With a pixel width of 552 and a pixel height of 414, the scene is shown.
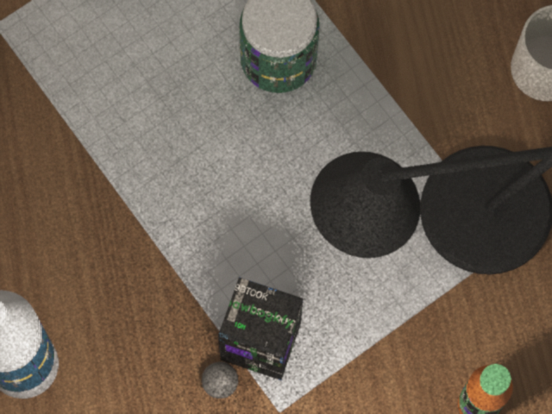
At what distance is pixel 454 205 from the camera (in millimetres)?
1939

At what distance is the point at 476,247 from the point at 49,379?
1.612 ft

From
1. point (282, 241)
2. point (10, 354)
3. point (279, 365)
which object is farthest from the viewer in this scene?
point (282, 241)

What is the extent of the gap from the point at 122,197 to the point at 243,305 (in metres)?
0.244

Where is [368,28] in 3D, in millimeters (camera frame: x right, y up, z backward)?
(108, 209, -2019)

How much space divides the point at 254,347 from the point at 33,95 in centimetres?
43.0

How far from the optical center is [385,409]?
1.891m

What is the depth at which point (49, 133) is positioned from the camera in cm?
197.9

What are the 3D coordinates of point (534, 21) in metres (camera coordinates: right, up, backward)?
(0.291, 0.209, -1.953)

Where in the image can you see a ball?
(220, 379)

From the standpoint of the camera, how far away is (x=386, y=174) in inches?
67.98

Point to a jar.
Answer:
(279,43)

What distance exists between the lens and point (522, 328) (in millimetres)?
1918

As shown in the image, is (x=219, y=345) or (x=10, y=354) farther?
(x=219, y=345)

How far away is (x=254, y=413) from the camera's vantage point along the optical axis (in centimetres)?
188.9

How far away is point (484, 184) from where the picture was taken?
76.63 inches

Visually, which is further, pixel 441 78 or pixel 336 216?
pixel 441 78

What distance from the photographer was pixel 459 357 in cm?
190.8

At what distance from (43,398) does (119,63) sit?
398mm
